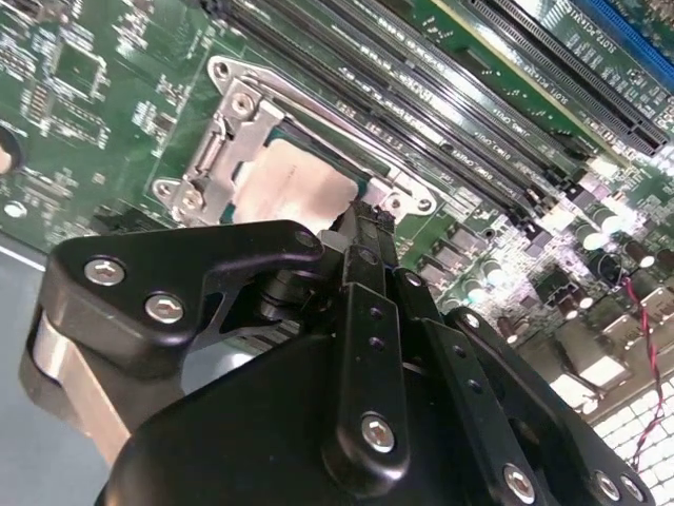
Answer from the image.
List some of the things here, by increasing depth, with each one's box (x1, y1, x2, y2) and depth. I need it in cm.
1. green motherboard: [0, 0, 674, 343]; 16.1 cm
2. red and black wire: [622, 276, 665, 472]; 16.1 cm

